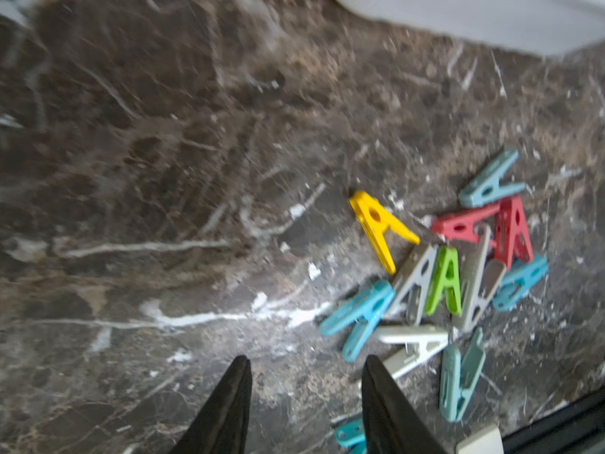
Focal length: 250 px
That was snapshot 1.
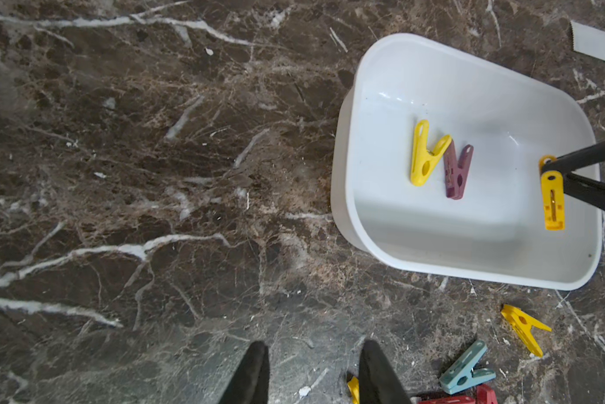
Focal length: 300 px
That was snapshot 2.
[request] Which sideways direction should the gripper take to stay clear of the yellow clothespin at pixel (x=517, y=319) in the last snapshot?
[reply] left
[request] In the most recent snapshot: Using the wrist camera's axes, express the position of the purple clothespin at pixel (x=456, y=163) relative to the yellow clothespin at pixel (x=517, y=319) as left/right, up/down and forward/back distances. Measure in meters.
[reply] left: 0.061 m; up: 0.139 m; back: 0.002 m
